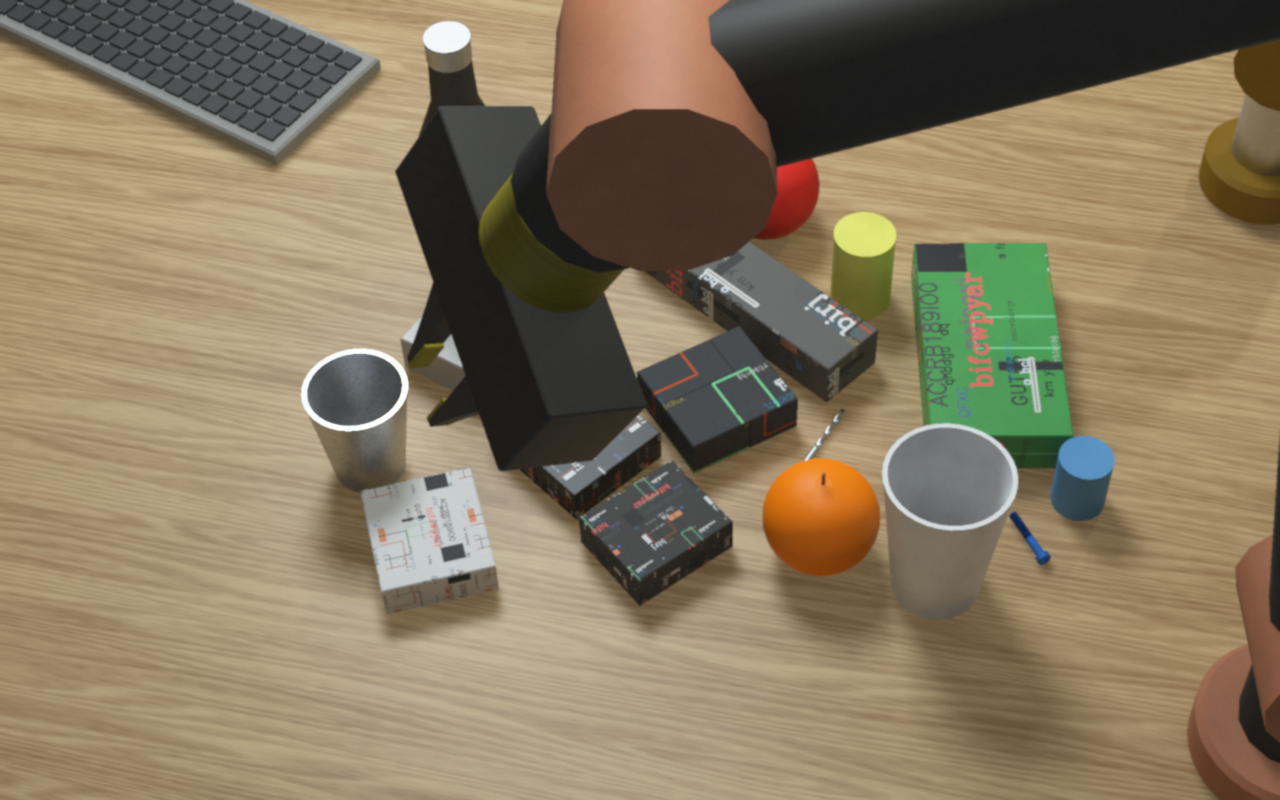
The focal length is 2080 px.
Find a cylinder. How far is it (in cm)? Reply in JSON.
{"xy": [1082, 478], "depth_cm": 132.9}
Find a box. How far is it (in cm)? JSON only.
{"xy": [991, 346], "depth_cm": 141.4}
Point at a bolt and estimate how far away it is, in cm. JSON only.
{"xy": [1030, 539], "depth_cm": 134.6}
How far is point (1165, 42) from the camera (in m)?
0.776
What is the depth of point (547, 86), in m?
1.649
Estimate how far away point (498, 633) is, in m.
1.320
